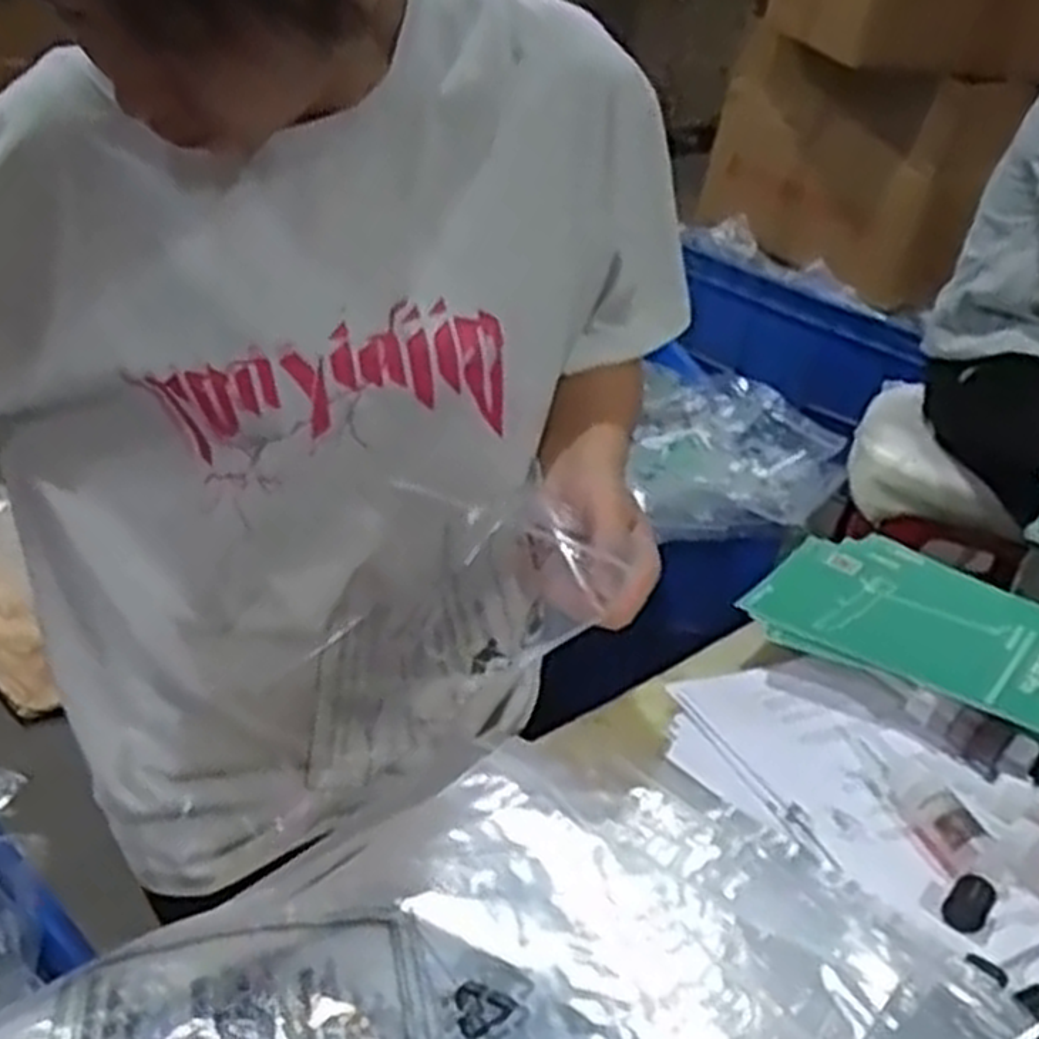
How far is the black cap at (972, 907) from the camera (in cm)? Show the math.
Edge pixels: (986, 878), (954, 930)
True size ≈ 3.0 cm
Apparent size = √((986 − 954)² + (930 − 878)²) = 61 px
Focal length ≈ 1140 px
Distance from the camera = focal length × true size / apparent size = 1140 × 3.0 / 61 = 56.1 cm
